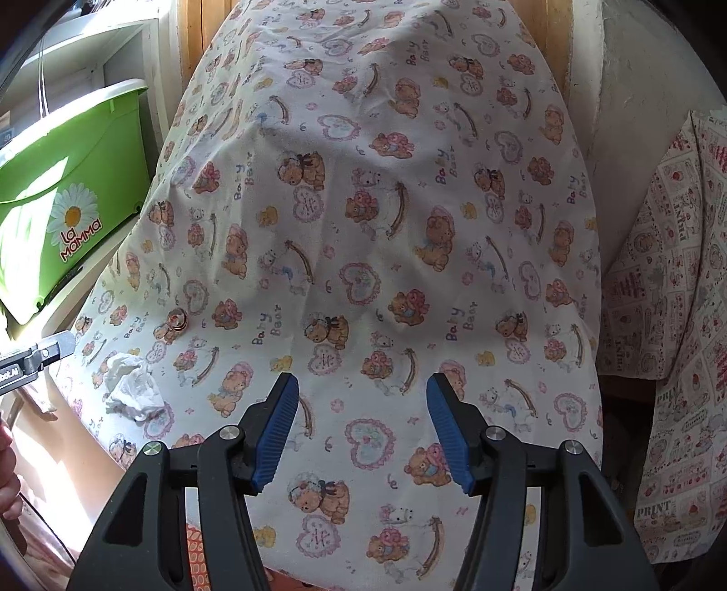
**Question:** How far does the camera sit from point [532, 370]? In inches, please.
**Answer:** ~8.0 inches

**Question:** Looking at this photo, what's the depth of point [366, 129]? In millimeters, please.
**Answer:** ~186 millimeters

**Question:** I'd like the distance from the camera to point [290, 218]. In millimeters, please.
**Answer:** ~206 millimeters

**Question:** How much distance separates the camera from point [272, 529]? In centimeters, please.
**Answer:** ~12.3 centimeters

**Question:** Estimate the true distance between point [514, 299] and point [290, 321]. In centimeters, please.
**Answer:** ~19.6 centimeters

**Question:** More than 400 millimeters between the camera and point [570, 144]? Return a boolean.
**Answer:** false

